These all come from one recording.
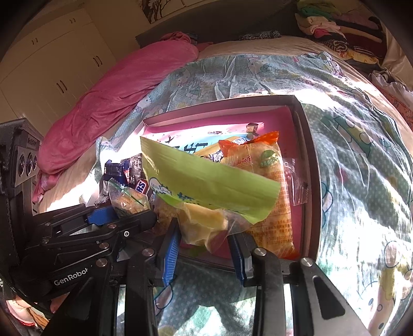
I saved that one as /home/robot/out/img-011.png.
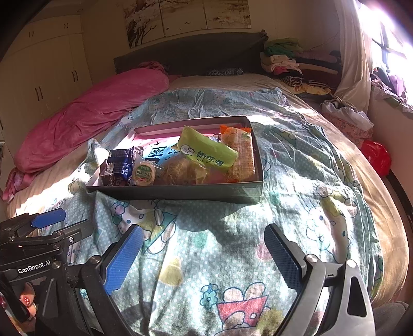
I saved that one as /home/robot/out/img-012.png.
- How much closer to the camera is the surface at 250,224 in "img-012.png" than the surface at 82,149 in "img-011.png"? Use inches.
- 12.4in
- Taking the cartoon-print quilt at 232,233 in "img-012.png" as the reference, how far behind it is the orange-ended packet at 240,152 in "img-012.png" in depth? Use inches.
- 1.2in
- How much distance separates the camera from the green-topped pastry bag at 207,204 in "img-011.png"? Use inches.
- 3.3in
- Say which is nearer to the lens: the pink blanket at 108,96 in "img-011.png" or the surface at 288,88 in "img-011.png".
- The surface at 288,88 in "img-011.png"
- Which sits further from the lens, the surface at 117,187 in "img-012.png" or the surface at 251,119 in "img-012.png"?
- The surface at 251,119 in "img-012.png"
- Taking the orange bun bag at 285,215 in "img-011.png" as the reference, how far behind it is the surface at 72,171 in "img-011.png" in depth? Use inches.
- 14.0in
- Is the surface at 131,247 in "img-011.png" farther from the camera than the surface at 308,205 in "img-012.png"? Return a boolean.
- False
